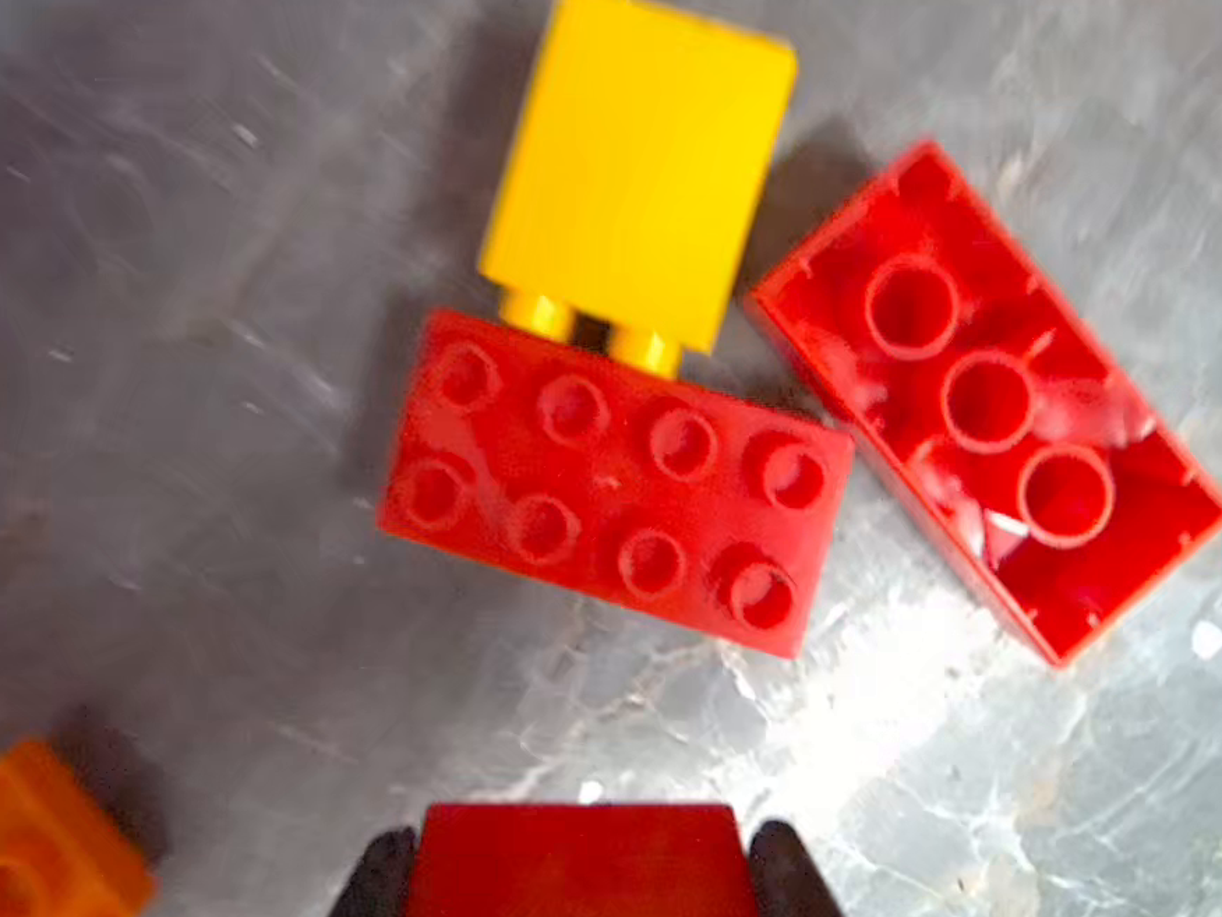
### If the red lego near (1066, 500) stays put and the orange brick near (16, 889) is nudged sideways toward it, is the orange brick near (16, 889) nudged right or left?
Right

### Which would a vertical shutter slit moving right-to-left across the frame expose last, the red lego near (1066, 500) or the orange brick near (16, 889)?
The orange brick

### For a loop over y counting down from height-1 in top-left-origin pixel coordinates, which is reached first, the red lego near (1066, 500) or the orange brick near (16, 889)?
The orange brick

